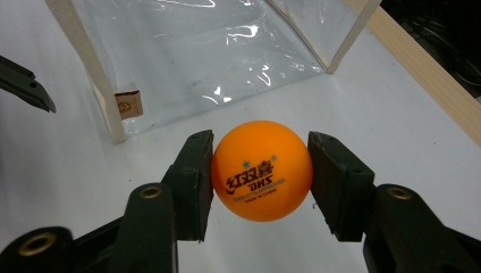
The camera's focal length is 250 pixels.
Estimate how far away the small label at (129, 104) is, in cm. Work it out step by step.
Real size ≈ 1.6 cm
Edge pixels: (119, 106), (141, 102)
Size in pixels = sqrt((141 - 119)^2 + (106 - 102)^2) = 22 px
Distance from the camera = focal length * real size / size in pixels = 250 * 1.6 / 22 = 18.2 cm
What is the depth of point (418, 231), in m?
0.053
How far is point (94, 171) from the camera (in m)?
0.201
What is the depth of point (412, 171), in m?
0.250
